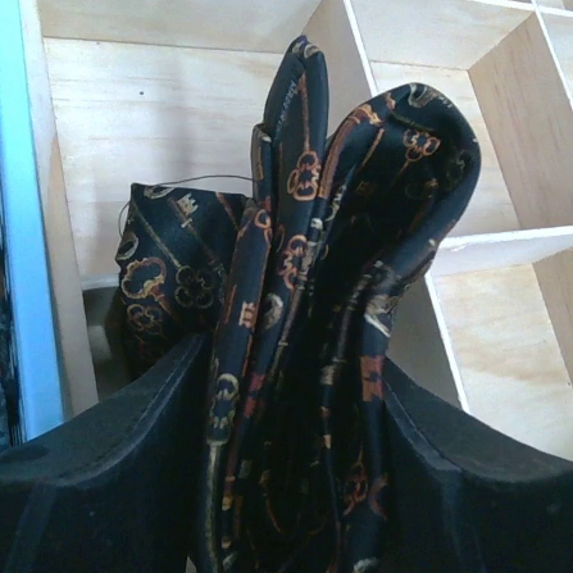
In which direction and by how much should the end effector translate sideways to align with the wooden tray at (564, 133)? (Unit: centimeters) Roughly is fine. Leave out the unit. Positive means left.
-13
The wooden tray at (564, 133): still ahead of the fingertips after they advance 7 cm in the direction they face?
yes
